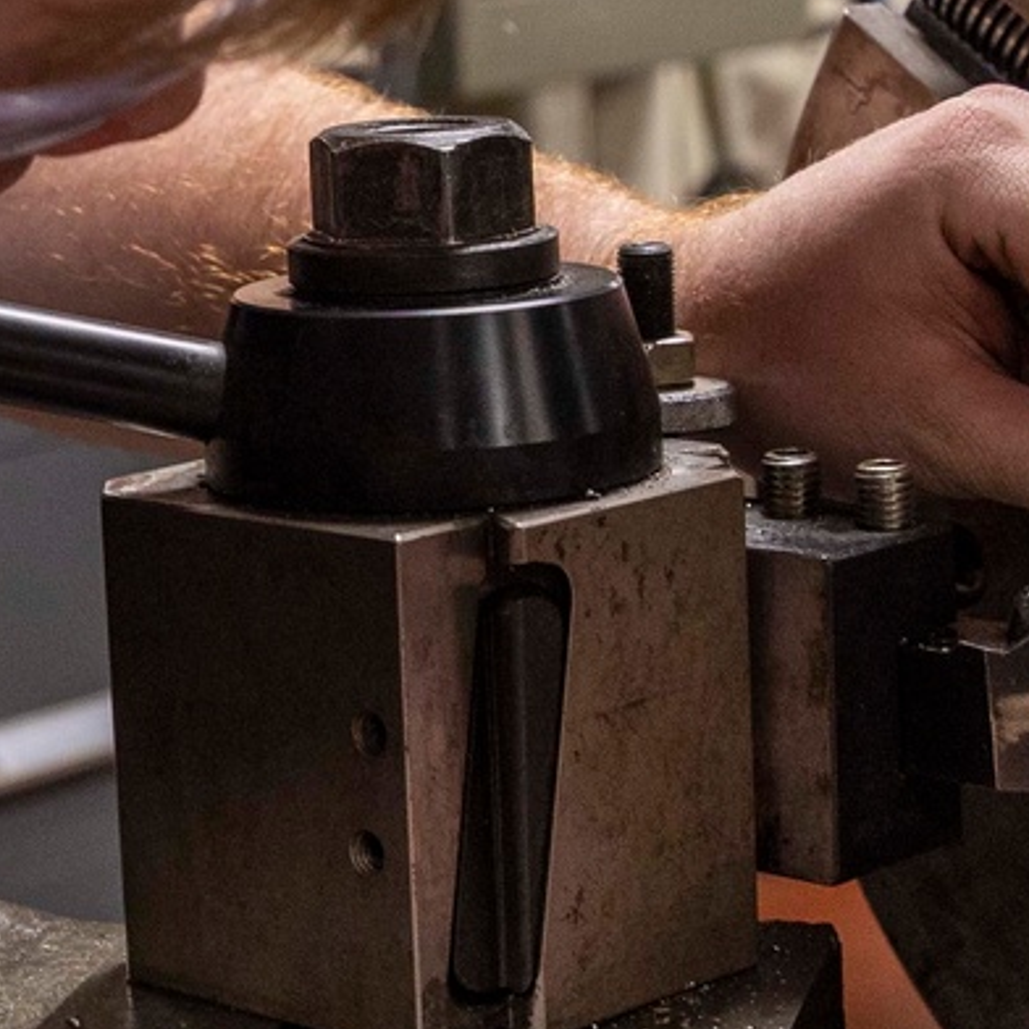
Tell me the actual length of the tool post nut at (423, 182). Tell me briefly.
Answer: Roughly 40mm at its longest.
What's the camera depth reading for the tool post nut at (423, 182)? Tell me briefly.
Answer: Looks like 919mm.
